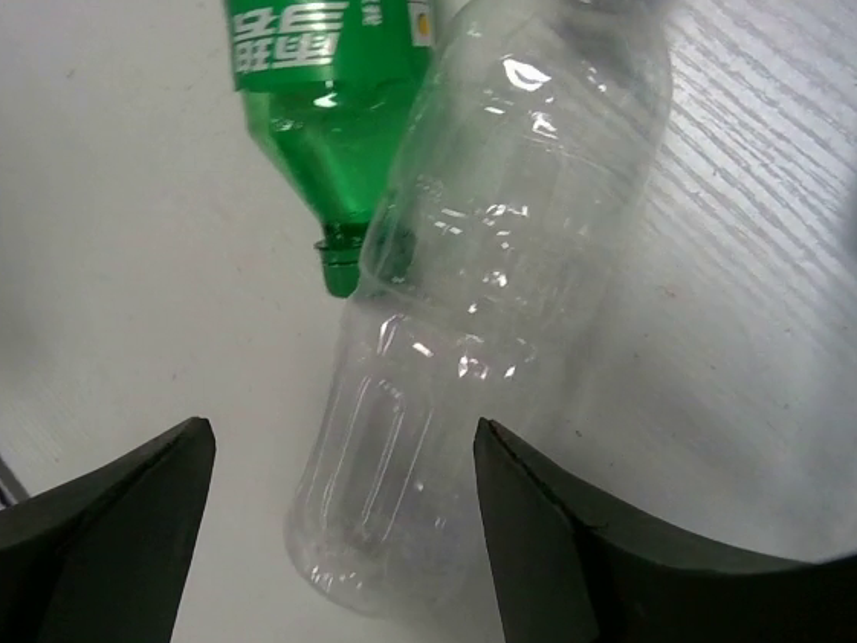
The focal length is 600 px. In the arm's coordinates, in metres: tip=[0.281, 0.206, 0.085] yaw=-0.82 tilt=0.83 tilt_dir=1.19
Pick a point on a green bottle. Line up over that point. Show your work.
Green bottle: pixel (329, 63)
Where the gripper would land: (438, 385)
Error right in the picture: about -0.012 m
Error up in the picture: about 0.094 m
Picture right, in the arm's axes = (cos(yaw), sin(yaw)) = (cos(-0.82), sin(-0.82)) = (0.682, -0.731)
Picture up, in the arm's axes = (-sin(yaw), cos(yaw)) = (0.731, 0.682)
Move = error right * picture right + error up * picture up = -0.012 * (0.682, -0.731) + 0.094 * (0.731, 0.682) = (0.061, 0.073) m
Target = tip + move = (0.281, 0.206) + (0.061, 0.073) = (0.342, 0.279) m
Distance to move = sqrt(0.061^2 + 0.073^2) = 0.095 m
Lined up before moving (within 0.02 m)? 0.095 >= 0.02, so no
